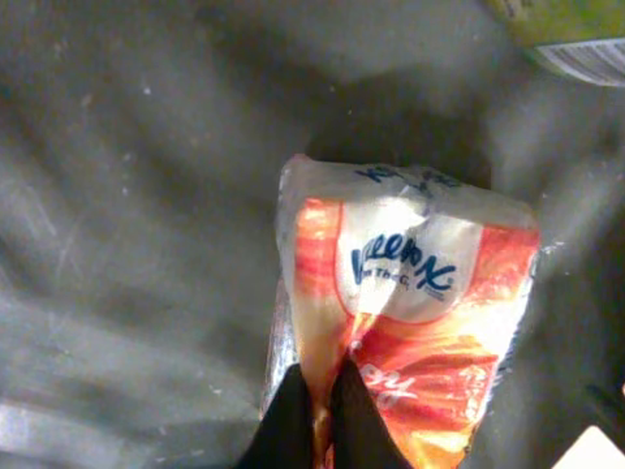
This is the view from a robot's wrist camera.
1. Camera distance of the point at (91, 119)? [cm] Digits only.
8.6
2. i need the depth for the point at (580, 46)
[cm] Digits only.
6.7
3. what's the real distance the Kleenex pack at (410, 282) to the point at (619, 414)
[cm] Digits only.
6.1
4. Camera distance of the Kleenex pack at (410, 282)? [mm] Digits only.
82
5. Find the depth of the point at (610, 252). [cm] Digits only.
9.9
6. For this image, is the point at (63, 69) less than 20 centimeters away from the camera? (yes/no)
Yes.
